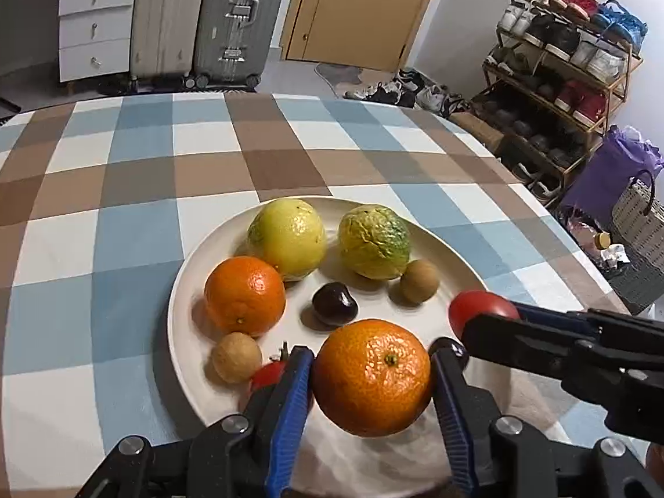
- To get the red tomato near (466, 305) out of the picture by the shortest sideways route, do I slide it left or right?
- Right
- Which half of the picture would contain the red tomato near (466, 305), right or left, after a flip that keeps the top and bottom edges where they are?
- Left
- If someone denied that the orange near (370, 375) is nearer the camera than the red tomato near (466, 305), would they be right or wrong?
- Wrong
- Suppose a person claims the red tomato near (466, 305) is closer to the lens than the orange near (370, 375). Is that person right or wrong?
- Wrong
